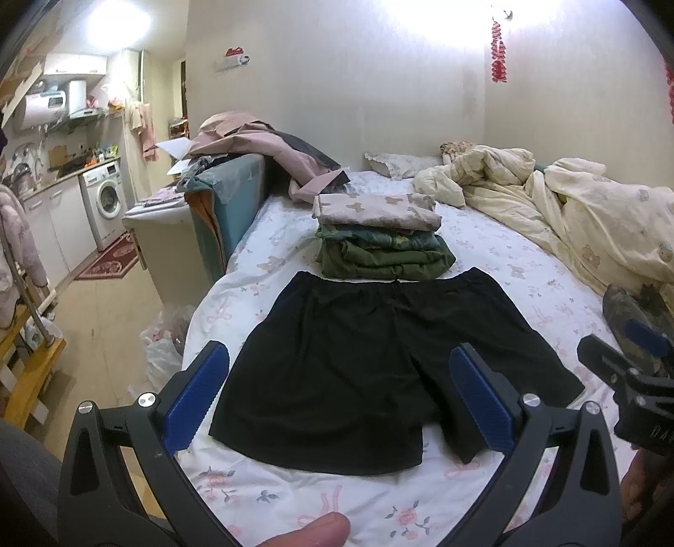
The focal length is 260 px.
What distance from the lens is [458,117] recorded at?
1.38 meters

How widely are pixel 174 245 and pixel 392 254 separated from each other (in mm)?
600

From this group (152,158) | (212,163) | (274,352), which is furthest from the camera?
(152,158)

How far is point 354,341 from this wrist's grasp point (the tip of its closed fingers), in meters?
0.24

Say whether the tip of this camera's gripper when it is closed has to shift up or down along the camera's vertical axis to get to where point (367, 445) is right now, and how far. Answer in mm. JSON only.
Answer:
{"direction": "down", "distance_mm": 145}

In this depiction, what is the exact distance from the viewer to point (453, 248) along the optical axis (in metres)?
0.60

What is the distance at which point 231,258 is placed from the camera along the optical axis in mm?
502

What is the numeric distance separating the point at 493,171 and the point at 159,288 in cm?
135.9

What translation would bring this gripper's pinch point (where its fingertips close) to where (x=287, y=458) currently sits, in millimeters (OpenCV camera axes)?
(-51, 155, 79)

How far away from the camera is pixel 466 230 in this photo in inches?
27.56

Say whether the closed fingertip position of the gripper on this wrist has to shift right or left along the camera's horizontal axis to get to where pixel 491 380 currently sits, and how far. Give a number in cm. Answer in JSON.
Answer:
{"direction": "right", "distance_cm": 5.4}

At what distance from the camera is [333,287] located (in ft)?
1.51

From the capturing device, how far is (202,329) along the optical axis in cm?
35.9

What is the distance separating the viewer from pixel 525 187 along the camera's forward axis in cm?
79.9

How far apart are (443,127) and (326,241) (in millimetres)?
1464

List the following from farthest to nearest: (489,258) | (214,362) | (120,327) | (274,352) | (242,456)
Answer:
(120,327) > (489,258) > (274,352) > (242,456) > (214,362)

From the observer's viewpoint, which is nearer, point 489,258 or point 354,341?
point 354,341

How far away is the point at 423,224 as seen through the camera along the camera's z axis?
50.4 centimetres

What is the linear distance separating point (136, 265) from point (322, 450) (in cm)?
191.1

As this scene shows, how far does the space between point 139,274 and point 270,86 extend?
1460 mm

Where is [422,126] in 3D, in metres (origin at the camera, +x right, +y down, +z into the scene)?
(0.547, -0.935, 1.411)

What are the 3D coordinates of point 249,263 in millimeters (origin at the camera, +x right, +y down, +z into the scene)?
(-179, -17, 504)

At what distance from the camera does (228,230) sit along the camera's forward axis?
0.49 m

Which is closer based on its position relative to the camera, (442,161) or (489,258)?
(489,258)

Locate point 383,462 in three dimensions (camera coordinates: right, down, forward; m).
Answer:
(0.046, 0.193, 0.206)

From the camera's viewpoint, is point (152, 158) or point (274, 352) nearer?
point (274, 352)

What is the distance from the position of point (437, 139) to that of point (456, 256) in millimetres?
1278
